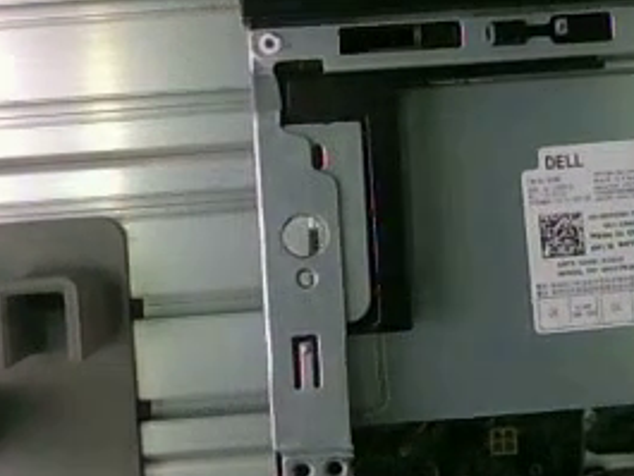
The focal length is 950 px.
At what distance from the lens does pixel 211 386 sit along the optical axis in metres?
0.38

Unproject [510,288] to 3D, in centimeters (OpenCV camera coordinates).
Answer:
(4.4, 1.1, 21.8)

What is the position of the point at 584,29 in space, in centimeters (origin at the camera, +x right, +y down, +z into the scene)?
(5.9, -4.6, 20.5)

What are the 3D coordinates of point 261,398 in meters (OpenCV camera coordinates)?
(-0.021, 0.062, 0.379)

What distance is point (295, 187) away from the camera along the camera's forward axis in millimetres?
201

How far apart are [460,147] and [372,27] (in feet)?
0.11

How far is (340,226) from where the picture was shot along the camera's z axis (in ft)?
0.67

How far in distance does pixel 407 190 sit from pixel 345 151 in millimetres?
20

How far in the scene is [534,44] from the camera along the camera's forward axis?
0.20 metres

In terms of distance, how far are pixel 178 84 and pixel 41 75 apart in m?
0.05

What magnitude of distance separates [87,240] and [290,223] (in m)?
0.19

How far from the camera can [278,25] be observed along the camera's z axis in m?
0.20

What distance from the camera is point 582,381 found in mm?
220

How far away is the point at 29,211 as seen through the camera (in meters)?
0.37

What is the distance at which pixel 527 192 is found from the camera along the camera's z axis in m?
0.22

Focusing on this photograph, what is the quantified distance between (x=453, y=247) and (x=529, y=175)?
0.95 inches

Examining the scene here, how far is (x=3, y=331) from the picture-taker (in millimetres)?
333

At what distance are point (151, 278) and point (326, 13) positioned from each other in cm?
19.6
